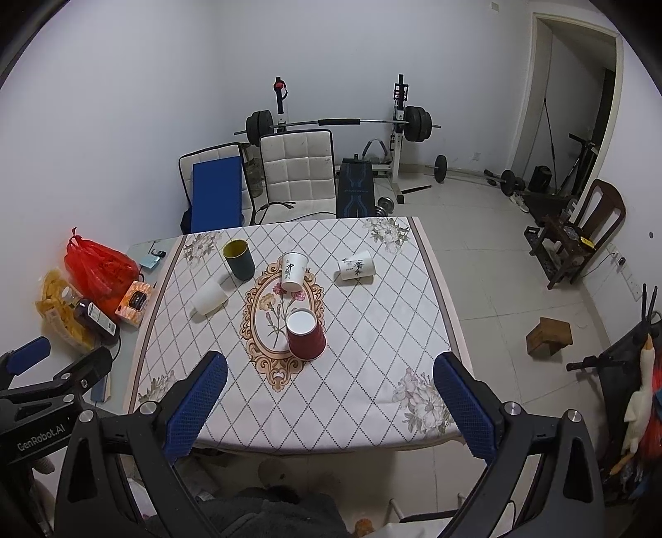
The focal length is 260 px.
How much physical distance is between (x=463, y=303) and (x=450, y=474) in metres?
1.069

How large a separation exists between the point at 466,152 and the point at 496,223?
0.977 m

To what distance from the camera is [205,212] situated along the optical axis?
47.63 inches

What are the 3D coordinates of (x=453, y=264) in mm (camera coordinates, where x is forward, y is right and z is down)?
(1736, 920, -122)

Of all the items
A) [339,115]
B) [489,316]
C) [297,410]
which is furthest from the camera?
[339,115]

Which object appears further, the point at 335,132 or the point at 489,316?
the point at 335,132

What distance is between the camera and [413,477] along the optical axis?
890mm

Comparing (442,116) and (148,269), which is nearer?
(148,269)

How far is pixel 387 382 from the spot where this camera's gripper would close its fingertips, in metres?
0.481

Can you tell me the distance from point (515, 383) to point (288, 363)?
4.626 feet

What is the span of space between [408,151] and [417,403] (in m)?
2.570

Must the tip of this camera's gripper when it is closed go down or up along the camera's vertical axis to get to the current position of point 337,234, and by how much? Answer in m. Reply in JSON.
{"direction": "up", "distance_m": 0.195}

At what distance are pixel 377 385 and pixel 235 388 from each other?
0.337 metres

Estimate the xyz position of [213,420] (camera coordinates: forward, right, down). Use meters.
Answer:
(0.489, -0.273, 0.329)

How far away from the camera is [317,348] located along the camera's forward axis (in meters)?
0.563

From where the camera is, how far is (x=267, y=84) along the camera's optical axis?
169.1 cm

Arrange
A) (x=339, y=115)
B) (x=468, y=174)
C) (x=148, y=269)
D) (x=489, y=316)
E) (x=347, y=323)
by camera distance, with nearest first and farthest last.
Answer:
(x=347, y=323)
(x=148, y=269)
(x=489, y=316)
(x=339, y=115)
(x=468, y=174)

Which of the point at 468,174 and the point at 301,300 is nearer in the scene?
the point at 301,300

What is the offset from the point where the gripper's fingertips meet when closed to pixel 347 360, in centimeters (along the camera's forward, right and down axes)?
(45.7, 4.1, 15.2)

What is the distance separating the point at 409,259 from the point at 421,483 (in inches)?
41.41

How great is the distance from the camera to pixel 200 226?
121.1 cm

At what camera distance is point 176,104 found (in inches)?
40.35

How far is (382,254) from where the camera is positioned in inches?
31.07

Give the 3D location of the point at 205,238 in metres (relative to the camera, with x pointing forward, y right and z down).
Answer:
(0.879, -0.471, -0.160)

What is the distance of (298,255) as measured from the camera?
0.753 meters

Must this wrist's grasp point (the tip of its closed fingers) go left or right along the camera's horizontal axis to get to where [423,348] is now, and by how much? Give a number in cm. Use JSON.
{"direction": "right", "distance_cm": 23.3}

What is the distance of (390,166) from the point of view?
2.267 m
